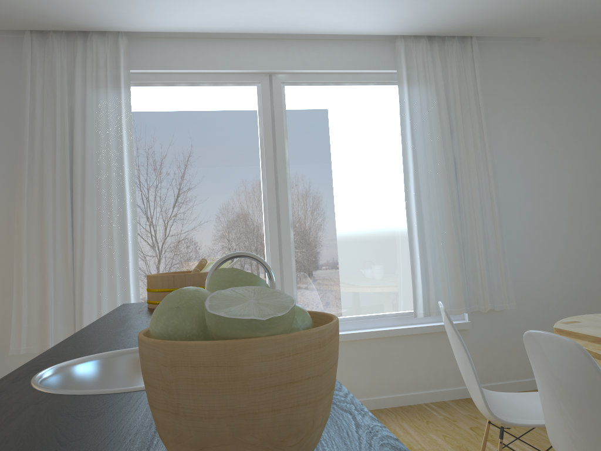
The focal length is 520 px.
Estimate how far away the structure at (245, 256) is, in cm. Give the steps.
Opposite edges: (205, 282), (275, 282)
Physical size ≈ 14.5 cm
Apparent size = 275 - 205 = 70 px
Depth = focal length × physical size / apparent size = 520 × 14.5 / 70 = 107.7 cm
